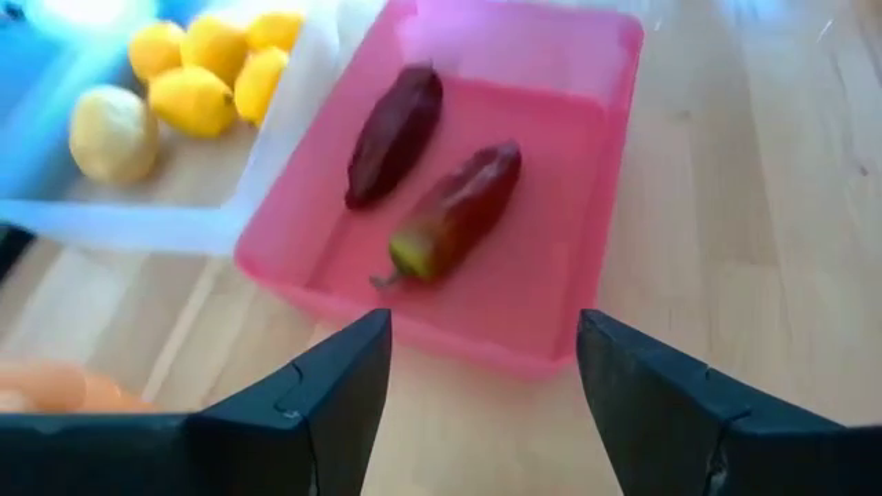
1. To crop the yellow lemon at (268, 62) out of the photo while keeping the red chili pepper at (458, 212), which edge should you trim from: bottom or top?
Top
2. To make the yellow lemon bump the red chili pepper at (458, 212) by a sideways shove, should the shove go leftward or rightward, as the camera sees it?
Rightward
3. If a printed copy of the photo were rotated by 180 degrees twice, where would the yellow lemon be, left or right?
Left
